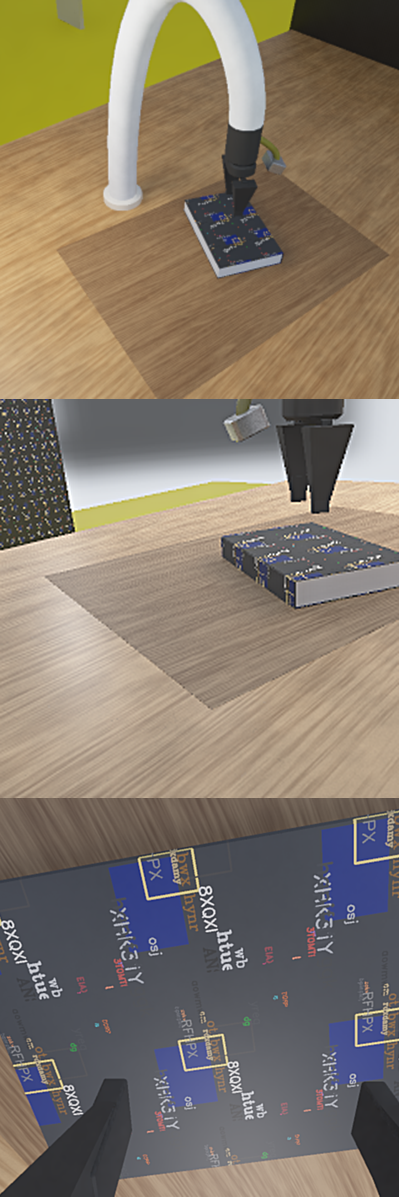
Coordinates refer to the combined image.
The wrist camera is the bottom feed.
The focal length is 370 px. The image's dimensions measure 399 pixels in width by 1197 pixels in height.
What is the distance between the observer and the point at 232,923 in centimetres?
13.6

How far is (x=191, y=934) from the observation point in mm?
138

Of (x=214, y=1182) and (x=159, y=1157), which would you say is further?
(x=214, y=1182)

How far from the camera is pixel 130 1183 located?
0.230m

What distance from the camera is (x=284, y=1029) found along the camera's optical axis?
0.153 m

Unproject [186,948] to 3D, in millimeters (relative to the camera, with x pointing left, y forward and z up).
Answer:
(5, 140, 19)

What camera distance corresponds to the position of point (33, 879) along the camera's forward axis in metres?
0.130

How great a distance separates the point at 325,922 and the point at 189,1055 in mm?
77

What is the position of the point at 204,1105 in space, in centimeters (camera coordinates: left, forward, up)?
(-0.3, 16.8, -4.9)

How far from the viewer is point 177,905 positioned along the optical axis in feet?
0.438

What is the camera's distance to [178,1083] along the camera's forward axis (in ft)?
0.536

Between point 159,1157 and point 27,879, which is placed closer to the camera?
point 27,879

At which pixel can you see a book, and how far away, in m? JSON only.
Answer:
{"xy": [239, 985], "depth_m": 0.145}

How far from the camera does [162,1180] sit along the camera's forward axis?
9.01 inches

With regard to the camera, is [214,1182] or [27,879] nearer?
[27,879]

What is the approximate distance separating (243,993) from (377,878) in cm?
6.4

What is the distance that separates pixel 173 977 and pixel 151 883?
1.43 inches

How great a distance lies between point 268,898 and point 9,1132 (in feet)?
0.641
